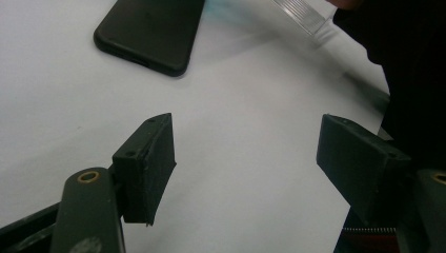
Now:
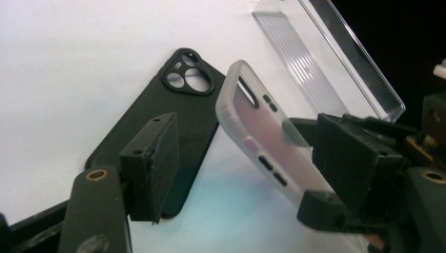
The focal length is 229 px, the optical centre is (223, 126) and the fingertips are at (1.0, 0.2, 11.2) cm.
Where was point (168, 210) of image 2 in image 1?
[174, 64]
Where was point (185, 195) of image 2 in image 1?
[188, 54]
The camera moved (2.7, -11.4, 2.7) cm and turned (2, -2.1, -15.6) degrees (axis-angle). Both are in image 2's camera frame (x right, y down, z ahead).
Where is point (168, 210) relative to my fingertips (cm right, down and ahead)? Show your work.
In image 1: (174, 64)
Lens distortion: small
Without the rotation = (174, 64) rotated by (-2, 2.1, 15.6) degrees = (200, 63)
Disparity in y = 63 - 210 = -147 px
Pixels from centre = 63 - 126 = -63 px
Depth = (focal length * move down - pixels from centre * move ahead) / disparity = (229 * (-11.4) - (-63) * 2.7) / (-147) = (-2610.6 - (-170.1)) / (-147) = -2440.5 / (-147) = 16.6 cm
Right of the camera = (x - centre x) * depth / focal length = (168 - 223) * 16.6 / 229 = -4.0 cm
Down from the camera = (y - centre y) * depth / focal length = (210 - 126) * 16.6 / 229 = 6.1 cm
Offset = (right, down, depth) - fingertips = (-4.0, 6.1, 16.6) - (1.0, 0.2, 11.2) = (-5.0, 5.9, 5.4) cm
Would closing now pinch that exact spot? no
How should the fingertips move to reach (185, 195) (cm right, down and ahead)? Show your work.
In image 1: (188, 54)
Lens distortion: small
Without the rotation = (188, 54) rotated by (-2, 2.1, 15.6) degrees = (216, 57)
Disparity in y = 57 - 195 = -138 px
Pixels from centre = 57 - 126 = -69 px
Depth = (focal length * move down - pixels from centre * move ahead) / disparity = (229 * (-11.4) - (-69) * 2.7) / (-138) = (-2610.6 - (-186.3)) / (-138) = -2424.3 / (-138) = 17.6 cm
Right of the camera = (x - centre x) * depth / focal length = (185 - 223) * 17.6 / 229 = -2.9 cm
Down from the camera = (y - centre y) * depth / focal length = (195 - 126) * 17.6 / 229 = 5.3 cm
Offset = (right, down, depth) - fingertips = (-2.9, 5.3, 17.6) - (1.0, 0.2, 11.2) = (-3.9, 5.1, 6.4) cm
Would closing now pinch that exact spot? no
